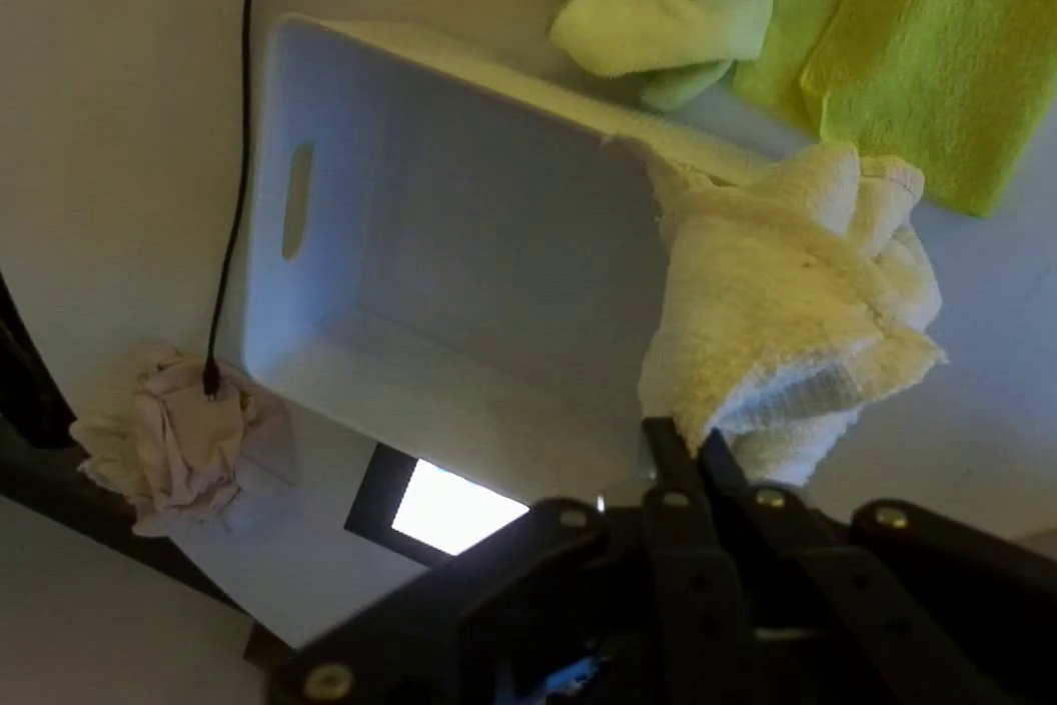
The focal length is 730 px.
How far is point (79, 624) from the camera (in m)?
1.78
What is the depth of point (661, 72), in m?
0.52
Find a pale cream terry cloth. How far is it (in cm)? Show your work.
Location: (164, 449)
Endpoints: (133, 390), (256, 518)
Size in pixels = sqrt((256 - 133)^2 + (518 - 390)^2) = 178 px
Real size: about 20.5 cm
Distance = focal length * real size / size in pixels = 730 * 20.5 / 178 = 84.1 cm
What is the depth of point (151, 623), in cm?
184.3
